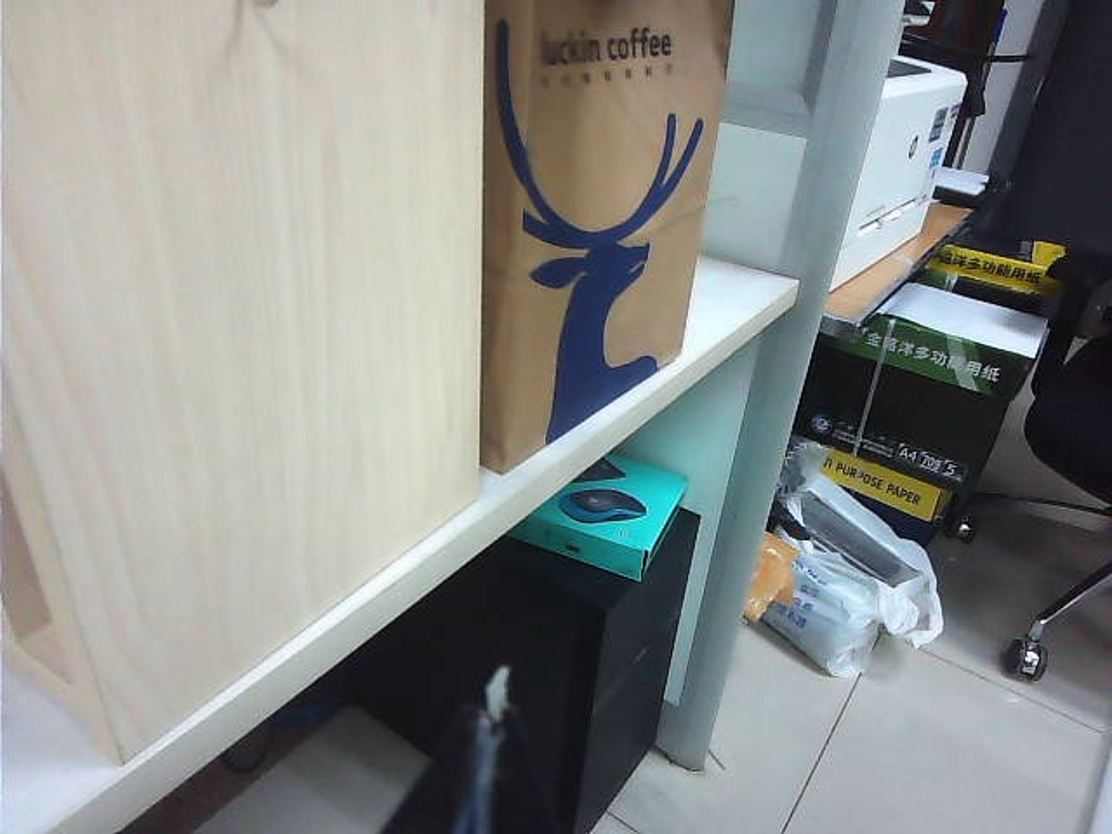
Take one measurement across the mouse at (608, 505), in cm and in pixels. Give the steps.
Actual span ~ 9.0 cm
Edge pixels: (560, 505), (642, 505)
Apparent span = 642 - 560 = 82 px
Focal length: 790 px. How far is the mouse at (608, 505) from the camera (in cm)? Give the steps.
Depth = focal length * actual span / apparent span = 790 * 9.0 / 82 = 86.7 cm
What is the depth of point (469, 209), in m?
0.33
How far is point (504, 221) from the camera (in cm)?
36.4
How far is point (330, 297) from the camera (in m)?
0.28
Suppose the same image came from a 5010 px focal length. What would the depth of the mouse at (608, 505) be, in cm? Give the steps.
Depth = focal length * actual span / apparent span = 5010 * 9.0 / 82 = 549.9 cm
